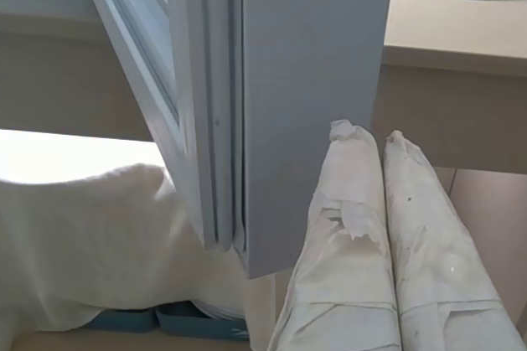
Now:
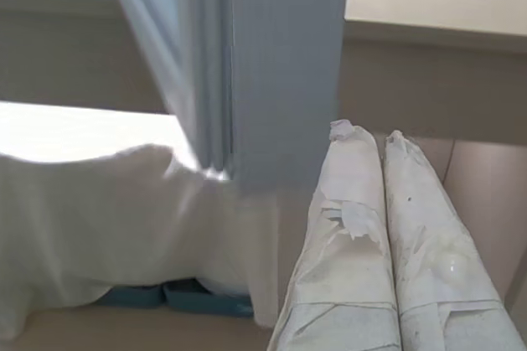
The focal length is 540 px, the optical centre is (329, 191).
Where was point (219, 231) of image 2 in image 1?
[213, 255]
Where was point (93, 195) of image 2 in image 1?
[81, 217]
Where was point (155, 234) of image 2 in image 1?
[146, 257]
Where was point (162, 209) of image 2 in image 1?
[153, 232]
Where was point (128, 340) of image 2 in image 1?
out of view
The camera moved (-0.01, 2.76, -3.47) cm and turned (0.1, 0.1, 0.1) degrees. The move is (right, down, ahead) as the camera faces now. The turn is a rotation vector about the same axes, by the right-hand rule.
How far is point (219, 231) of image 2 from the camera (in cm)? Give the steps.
Same point in image 1: (213, 255)
Lens distortion: small
Corrected for the turn = (213, 255) rotated by (-0.1, -0.1, -0.1) degrees = (212, 256)
Disparity in y = 256 − 231 = 25 px
Pixels from centre = 256 − 191 = 65 px
Depth = (focal length × move down − pixels from centre × move ahead) ÷ disparity = (540 × 2.76 − 65 × (-3.47)) ÷ 25 = (1490.4 − (-225.55)) ÷ 25 = 1715.95 ÷ 25 = 68.6 cm
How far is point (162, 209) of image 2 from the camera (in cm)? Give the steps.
Same point in image 1: (153, 232)
Lens distortion: small
Corrected for the turn = (153, 232) rotated by (-0.1, -0.1, -0.1) degrees = (152, 233)
Disparity in y = 233 − 209 = 24 px
Pixels from centre = 233 − 191 = 42 px
Depth = (focal length × move down − pixels from centre × move ahead) ÷ disparity = (540 × 2.76 − 42 × (-3.47)) ÷ 24 = (1490.4 − (-145.74)) ÷ 24 = 1636.14 ÷ 24 = 68.2 cm
